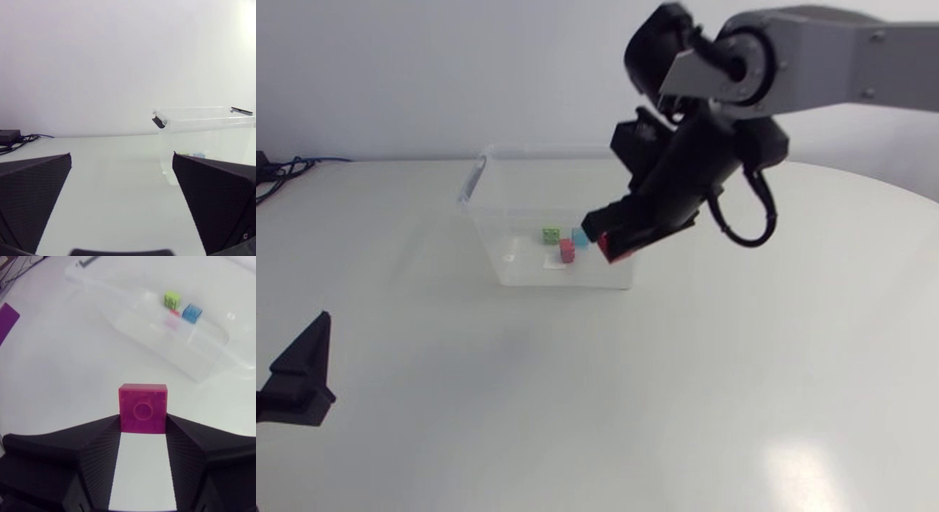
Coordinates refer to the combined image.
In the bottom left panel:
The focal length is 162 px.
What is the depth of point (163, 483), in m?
0.245
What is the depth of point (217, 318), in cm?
32.5
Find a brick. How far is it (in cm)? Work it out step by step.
Pixel: (142, 407)
Edge pixels: (119, 408), (166, 409)
Size in pixels = √((166 − 119)² + (409 − 408)²) = 47 px
True size ≈ 2.9 cm
Depth = focal length × true size ÷ size in pixels = 162 × 2.9 ÷ 47 = 10.0 cm
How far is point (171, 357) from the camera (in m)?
0.309
